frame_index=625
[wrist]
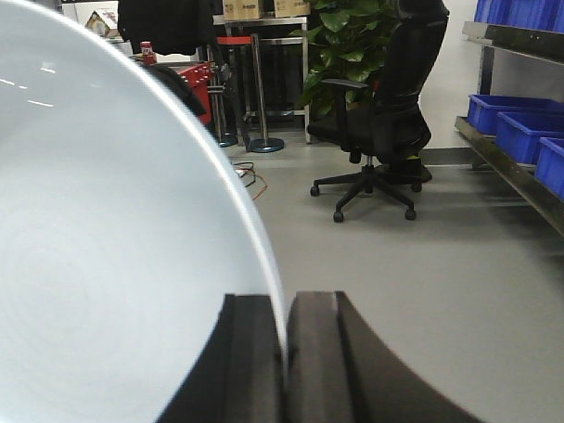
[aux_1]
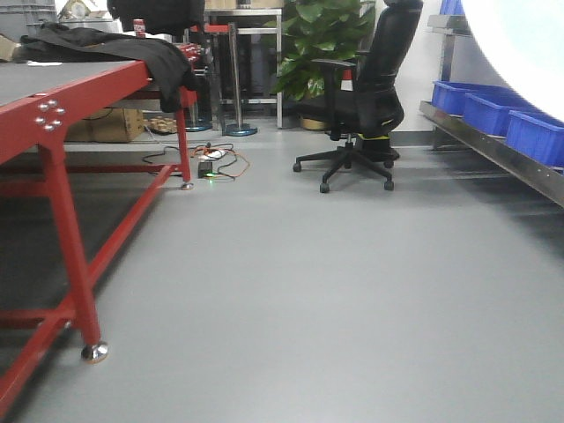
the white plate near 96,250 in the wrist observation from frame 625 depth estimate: 0.16 m.
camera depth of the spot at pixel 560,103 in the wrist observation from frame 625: 2.59 m.
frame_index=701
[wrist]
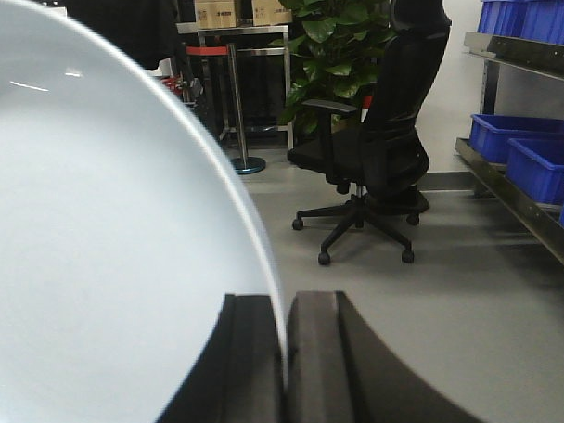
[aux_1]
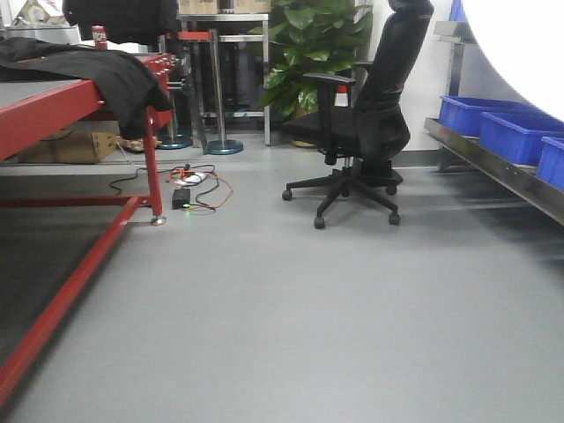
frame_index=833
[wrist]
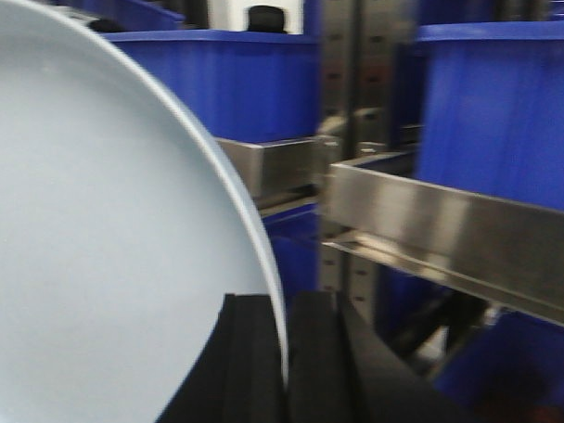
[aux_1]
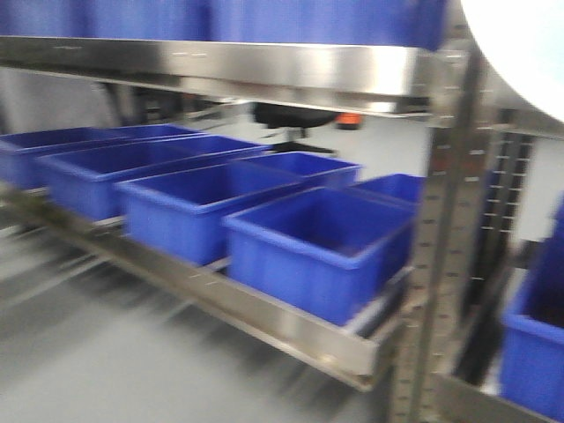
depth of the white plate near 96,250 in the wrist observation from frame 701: 0.15 m.
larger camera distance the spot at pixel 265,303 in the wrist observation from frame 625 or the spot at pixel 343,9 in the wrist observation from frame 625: The spot at pixel 343,9 in the wrist observation from frame 625.
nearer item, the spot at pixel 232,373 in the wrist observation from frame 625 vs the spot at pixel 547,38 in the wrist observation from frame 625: The spot at pixel 232,373 in the wrist observation from frame 625.
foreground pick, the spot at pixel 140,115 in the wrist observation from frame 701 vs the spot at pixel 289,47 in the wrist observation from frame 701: The spot at pixel 140,115 in the wrist observation from frame 701.
